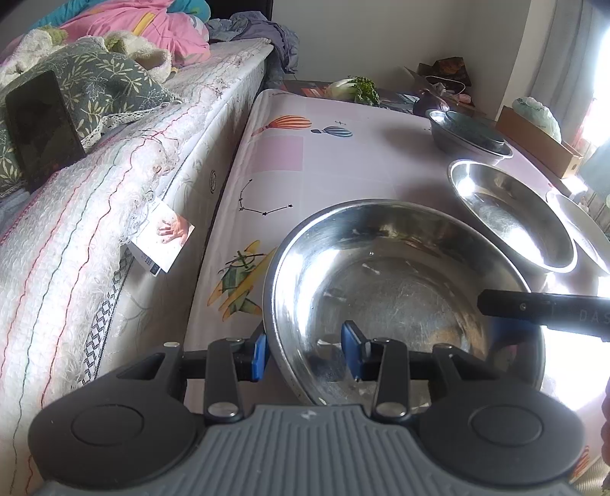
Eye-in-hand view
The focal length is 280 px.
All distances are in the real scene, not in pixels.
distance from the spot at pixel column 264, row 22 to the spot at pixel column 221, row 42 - 17 in
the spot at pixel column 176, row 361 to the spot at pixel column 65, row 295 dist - 3 in
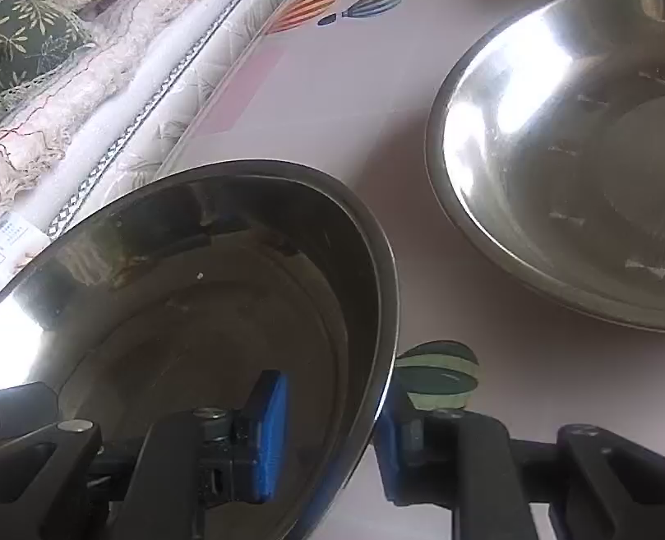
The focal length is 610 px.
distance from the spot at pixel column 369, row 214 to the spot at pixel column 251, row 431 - 3 in
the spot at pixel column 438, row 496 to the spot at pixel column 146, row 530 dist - 2 in
